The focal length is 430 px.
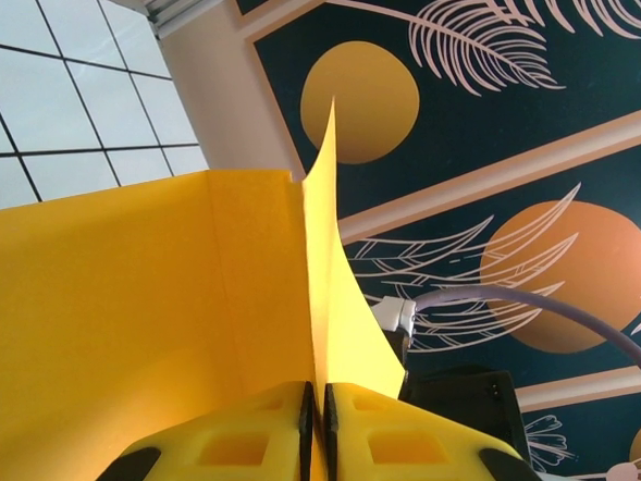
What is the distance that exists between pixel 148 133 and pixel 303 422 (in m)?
0.533

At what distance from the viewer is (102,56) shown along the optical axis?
19.64 inches

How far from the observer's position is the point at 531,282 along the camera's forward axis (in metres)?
0.647

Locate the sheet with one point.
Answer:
(131,329)

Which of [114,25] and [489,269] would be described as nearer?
[114,25]

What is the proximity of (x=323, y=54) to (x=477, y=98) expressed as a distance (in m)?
0.234

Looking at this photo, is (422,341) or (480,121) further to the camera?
(422,341)

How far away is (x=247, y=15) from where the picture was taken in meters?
0.663

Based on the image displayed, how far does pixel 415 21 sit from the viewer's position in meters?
0.611

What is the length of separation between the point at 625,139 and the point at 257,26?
54.8 centimetres

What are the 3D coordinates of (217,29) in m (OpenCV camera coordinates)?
(-0.164, -0.334, 0.679)

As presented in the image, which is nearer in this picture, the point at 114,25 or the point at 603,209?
the point at 114,25

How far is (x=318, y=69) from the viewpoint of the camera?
2.153 ft

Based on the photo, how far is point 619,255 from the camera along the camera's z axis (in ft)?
1.999

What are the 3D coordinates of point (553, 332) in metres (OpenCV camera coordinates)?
(0.355, 0.140, 0.655)

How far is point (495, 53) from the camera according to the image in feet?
1.952

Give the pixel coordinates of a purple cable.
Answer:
(533,303)

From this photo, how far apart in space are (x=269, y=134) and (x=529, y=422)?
2.061 feet

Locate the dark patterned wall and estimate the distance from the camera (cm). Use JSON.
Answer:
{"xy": [490, 89], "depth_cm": 60.6}

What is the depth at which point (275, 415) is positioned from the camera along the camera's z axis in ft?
0.242
